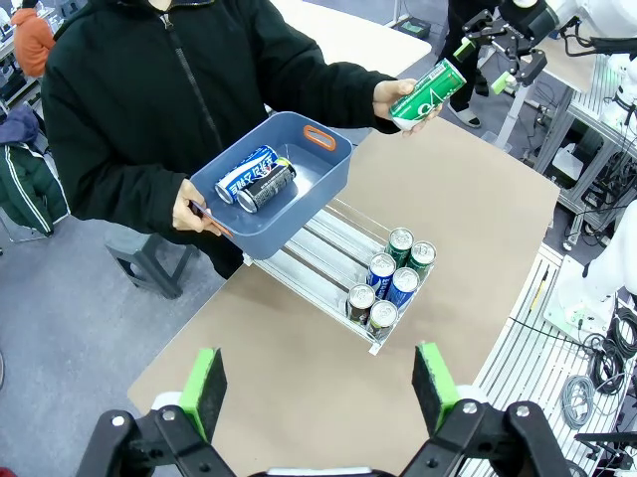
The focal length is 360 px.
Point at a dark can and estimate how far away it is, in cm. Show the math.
Pixel: (280, 174)
Edge pixels: (241, 206), (290, 164)
Apparent span = √((290 − 241)² + (206 − 164)²) = 65 px
Real span ≈ 12.0 cm
Depth = focal length × real span / apparent span = 360 × 12.0 / 65 = 66.5 cm
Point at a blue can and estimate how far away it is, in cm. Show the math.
Pixel: (253, 166)
Edge pixels: (220, 196), (274, 150)
Apparent span = √((274 − 220)² + (196 − 150)²) = 71 px
Real span ≈ 13.9 cm
Depth = focal length × real span / apparent span = 360 × 13.9 / 71 = 70.5 cm
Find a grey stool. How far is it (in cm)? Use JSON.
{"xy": [131, 247], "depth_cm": 143.4}
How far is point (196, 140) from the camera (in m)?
0.675
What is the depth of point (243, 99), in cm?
71.1
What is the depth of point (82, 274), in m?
1.833
